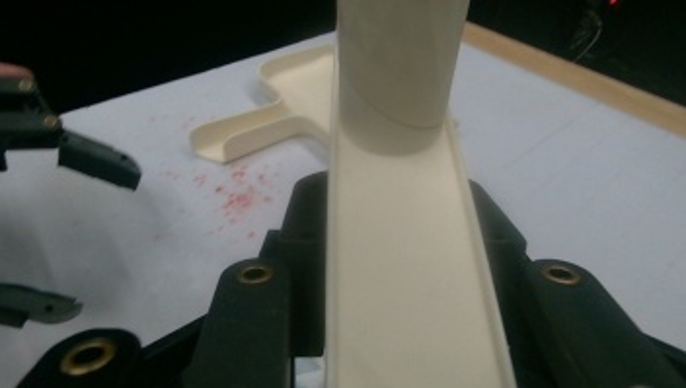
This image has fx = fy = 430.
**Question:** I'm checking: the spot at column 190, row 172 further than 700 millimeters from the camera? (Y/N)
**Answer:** N.

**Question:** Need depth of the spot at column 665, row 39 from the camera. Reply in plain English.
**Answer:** Close to 1496 millimeters.

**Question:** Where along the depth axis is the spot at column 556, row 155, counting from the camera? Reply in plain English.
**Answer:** The camera is 331 millimeters from the spot at column 556, row 155.

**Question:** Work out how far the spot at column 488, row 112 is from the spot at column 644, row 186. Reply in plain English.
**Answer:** Just about 134 millimeters.

